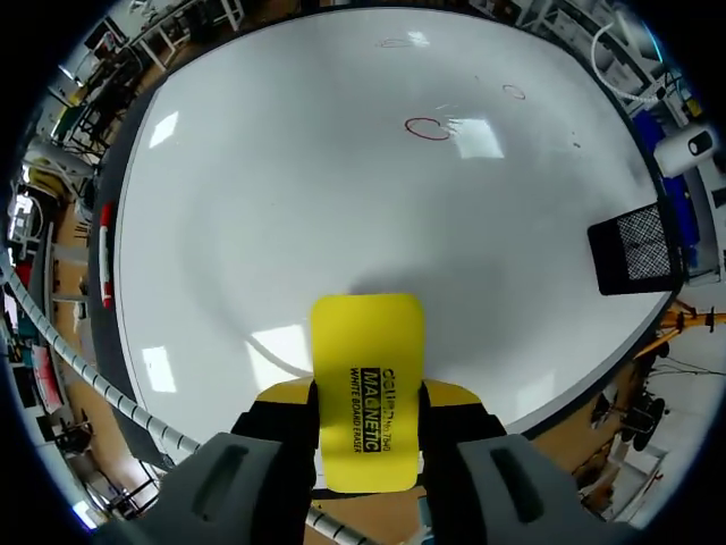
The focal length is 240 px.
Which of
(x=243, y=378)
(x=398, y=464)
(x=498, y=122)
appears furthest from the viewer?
(x=498, y=122)

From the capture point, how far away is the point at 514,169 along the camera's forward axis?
6.45 inches

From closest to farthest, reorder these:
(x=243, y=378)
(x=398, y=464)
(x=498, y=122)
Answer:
(x=398, y=464)
(x=243, y=378)
(x=498, y=122)

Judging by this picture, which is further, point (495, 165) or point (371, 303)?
point (495, 165)

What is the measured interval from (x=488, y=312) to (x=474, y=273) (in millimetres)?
30

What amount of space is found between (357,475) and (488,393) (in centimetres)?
11.3

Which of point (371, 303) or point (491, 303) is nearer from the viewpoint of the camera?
point (371, 303)

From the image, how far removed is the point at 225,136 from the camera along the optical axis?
0.17 meters

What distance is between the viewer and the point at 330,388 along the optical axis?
9.0cm

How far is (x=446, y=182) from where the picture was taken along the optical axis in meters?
0.16

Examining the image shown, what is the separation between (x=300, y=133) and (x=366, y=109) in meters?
0.06

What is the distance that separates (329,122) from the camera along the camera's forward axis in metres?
0.17

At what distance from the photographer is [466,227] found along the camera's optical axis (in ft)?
0.52

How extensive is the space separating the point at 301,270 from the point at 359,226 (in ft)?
0.16

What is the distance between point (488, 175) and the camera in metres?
0.16

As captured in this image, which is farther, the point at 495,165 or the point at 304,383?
the point at 495,165

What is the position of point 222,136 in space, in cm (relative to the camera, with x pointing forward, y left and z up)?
(16.6, 13.9, 13.4)

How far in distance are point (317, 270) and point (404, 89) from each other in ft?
0.61

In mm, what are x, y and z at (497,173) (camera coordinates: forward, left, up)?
(163, -106, 86)

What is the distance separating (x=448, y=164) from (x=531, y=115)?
14.9cm

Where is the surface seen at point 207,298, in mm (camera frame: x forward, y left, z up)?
(153, 124, -15)

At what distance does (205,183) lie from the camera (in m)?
0.16

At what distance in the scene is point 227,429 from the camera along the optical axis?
0.14 metres
